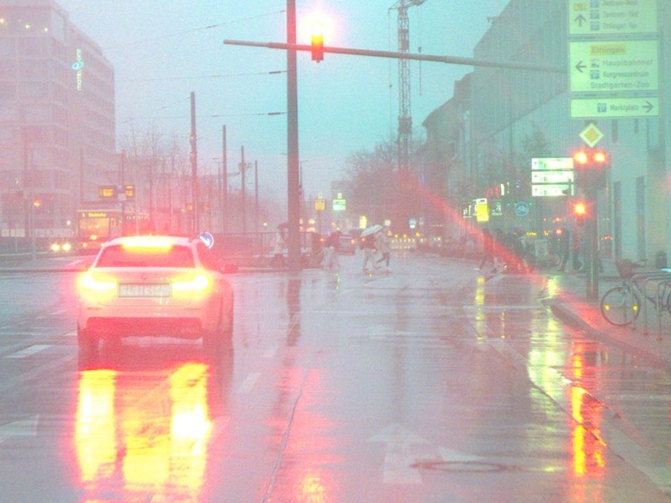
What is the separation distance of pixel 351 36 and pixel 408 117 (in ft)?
7.15

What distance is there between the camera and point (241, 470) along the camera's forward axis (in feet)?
95.4

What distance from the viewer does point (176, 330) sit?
1145 inches

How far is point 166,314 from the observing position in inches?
1144

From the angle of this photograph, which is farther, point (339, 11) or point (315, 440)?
point (339, 11)

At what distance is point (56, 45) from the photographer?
51297 millimetres

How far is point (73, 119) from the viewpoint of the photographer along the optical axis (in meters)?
51.5

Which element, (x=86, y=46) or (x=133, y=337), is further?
(x=86, y=46)

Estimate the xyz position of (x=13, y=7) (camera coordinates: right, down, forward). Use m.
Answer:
(-7.09, -5.35, 51.17)

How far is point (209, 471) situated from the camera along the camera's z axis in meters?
29.0

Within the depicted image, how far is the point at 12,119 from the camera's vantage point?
168 ft

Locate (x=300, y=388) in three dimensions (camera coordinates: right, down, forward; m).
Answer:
(-0.44, 1.73, 29.21)

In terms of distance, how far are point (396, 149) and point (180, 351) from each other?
22642mm

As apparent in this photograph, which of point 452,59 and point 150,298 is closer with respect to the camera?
point 150,298

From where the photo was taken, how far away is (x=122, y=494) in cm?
2920

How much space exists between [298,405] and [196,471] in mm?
1526

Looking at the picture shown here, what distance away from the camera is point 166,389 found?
29.1m

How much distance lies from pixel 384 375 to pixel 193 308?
73.6 feet

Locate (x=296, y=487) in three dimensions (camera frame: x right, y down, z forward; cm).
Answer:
(-49, 297, 2907)

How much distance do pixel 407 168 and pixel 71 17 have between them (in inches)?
321

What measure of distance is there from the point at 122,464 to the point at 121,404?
755 millimetres
